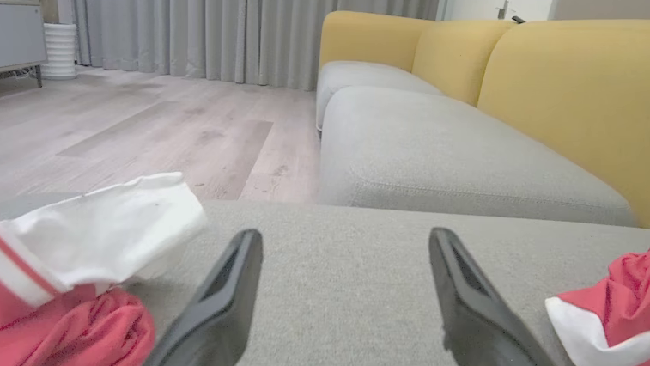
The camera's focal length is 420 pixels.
Q1. How far does the camera sit from point [318, 152]?
A) 199 cm
B) 118 cm
A1. A) 199 cm

Q2. How far does the camera sit from point [146, 49]?
A) 359 cm
B) 604 cm
A2. A) 359 cm

Q3. How far does the camera sit from point [378, 230]?
A) 63 cm
B) 43 cm
C) 92 cm
A3. B) 43 cm

Q4. How far does the camera sit from point [373, 260]?
A) 37 cm
B) 10 cm
C) 70 cm
D) 19 cm
A4. A) 37 cm

